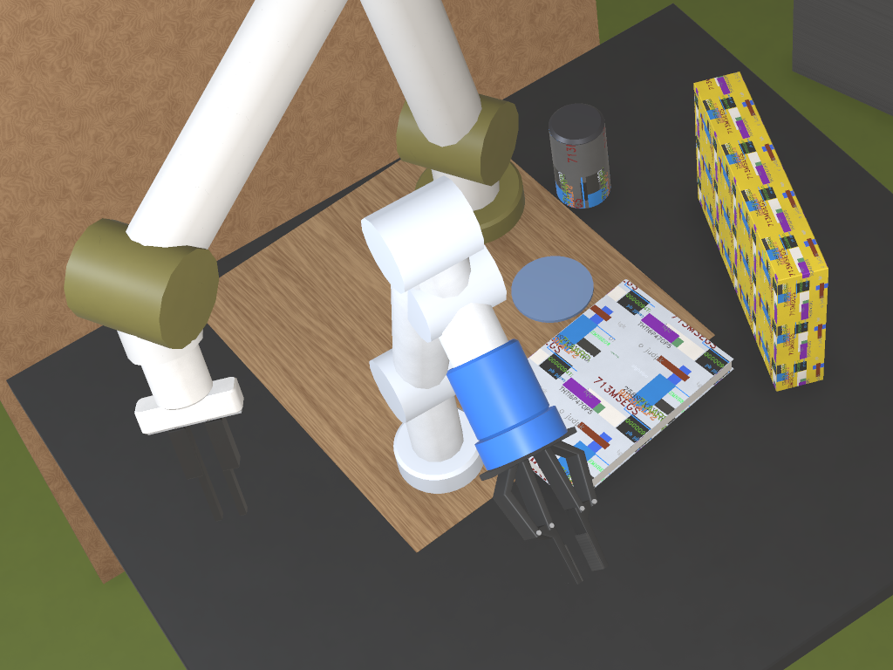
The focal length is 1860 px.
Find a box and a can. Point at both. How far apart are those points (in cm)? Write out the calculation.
Box: at (760, 232), depth ≈ 193.8 cm
Can: at (580, 155), depth ≈ 216.8 cm
Offset in the image plane ≈ 20.0 cm
Depth offset = 216.8 - 193.8 = 23.0 cm
Straight-line distance = √(offset in the image plane² + depth offset²) = √(20.0² + 23.0²) = 30.5 cm
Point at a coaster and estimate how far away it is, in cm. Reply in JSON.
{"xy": [552, 289], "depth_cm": 217.5}
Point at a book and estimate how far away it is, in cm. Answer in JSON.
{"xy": [623, 376], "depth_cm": 206.8}
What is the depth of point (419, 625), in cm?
193.5
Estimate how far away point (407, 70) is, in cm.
198.7
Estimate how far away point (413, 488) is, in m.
2.038
